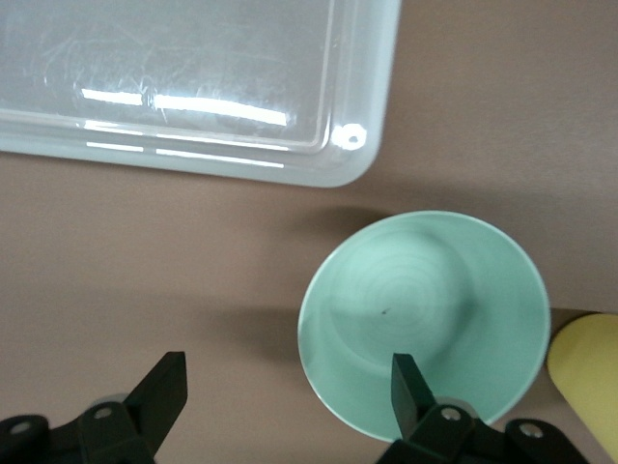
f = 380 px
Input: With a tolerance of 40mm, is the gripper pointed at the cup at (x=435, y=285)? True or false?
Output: false
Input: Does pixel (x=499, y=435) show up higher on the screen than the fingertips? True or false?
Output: false
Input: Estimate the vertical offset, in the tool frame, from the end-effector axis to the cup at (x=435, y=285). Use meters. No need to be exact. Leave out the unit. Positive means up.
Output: 0.03
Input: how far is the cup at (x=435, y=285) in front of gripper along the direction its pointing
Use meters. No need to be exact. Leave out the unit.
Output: 0.06
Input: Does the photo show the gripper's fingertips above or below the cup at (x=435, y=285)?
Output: below
